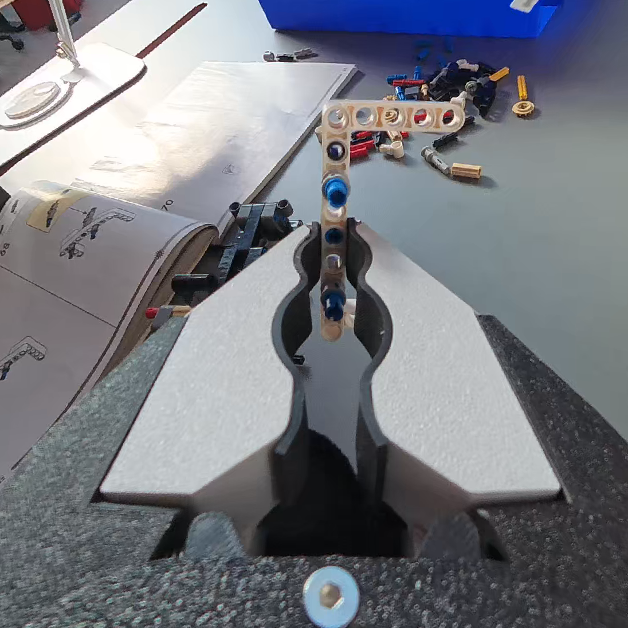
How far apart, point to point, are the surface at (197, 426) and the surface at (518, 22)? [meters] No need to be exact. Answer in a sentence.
The 3D distance between the surface at (197, 426) and the surface at (518, 22) comes to 0.37 m.
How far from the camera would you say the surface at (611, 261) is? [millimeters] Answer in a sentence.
From where the picture was taken, the surface at (611, 261) is about 205 mm away.
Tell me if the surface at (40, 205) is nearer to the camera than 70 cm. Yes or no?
Yes
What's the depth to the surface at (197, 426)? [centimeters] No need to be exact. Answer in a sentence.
In this image, the depth of the surface at (197, 426) is roughly 8 cm.
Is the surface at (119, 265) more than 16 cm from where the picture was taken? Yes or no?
Yes
